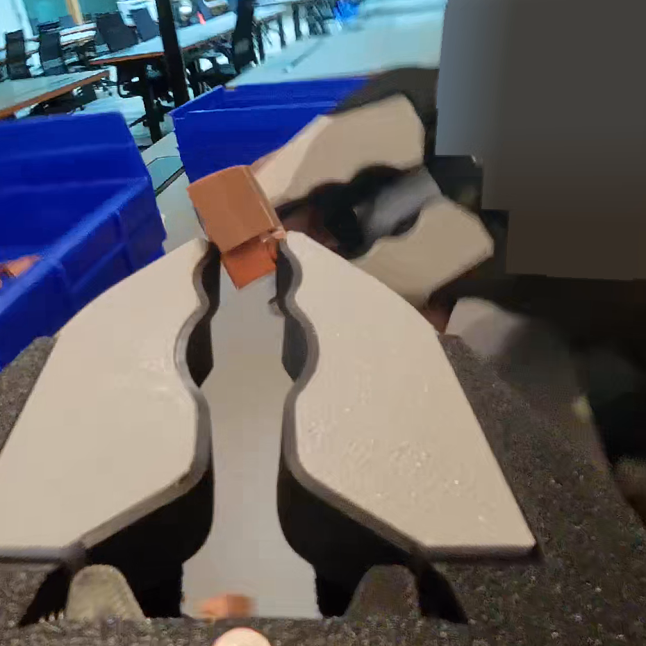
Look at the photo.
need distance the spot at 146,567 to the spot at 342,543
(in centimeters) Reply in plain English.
Measured point to point, the spot at 146,567 and the spot at 342,543 are 2.5 centimetres apart.
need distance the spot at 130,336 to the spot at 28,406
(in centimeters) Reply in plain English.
Measured point to point, the spot at 130,336 and the spot at 28,406 are 2.0 centimetres apart.
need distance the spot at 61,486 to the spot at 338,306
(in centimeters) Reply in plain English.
Measured point to point, the spot at 61,486 and the spot at 338,306 are 5.5 centimetres apart.
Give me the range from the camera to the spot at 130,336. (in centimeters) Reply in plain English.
The spot at 130,336 has a depth from the camera of 9.1 centimetres.
